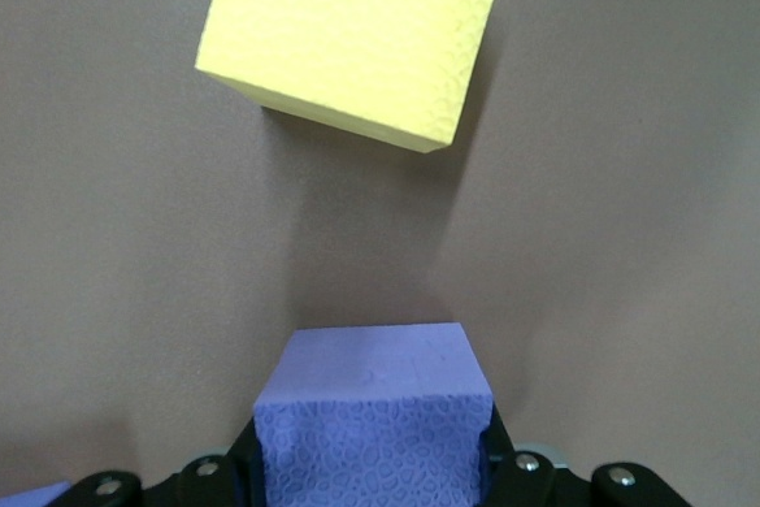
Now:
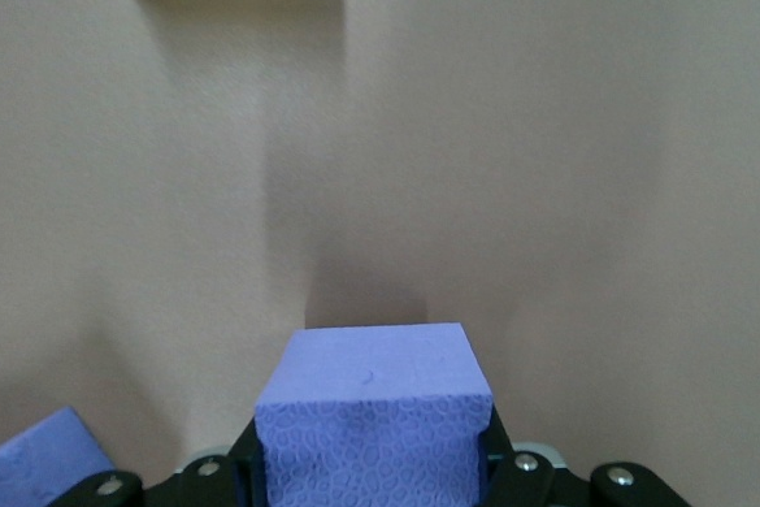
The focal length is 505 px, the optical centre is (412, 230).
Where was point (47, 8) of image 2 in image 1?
[174, 101]
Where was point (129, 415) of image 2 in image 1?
hidden
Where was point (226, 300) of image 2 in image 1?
hidden
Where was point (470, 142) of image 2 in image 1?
[537, 341]
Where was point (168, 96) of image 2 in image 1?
[263, 217]
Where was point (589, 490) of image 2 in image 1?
on the gripper
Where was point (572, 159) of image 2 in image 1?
[625, 381]
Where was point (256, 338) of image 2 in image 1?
hidden
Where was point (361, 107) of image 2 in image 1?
[446, 280]
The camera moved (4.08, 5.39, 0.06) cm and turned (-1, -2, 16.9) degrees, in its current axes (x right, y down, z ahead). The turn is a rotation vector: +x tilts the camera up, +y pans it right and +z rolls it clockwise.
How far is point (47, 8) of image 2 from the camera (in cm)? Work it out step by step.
Same point in image 1: (174, 101)
Lens distortion: small
With the camera's turn undone = (174, 101) rotated by (1, 2, -16.9) degrees = (166, 165)
Disparity in y = 165 − 8 = 157 px
Pixels from centre = 165 − 230 = -65 px
Depth = (focal length × move down − pixels from centre × move ahead) / disparity = (505 × 5.39 − (-65) × 0.06) / 157 = (2721.95 − (-3.9)) / 157 = 2725.85 / 157 = 17.4 cm
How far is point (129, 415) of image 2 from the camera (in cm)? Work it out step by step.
Same point in image 1: hidden, so can't triangulate
Depth by eye ≈ 18.8 cm
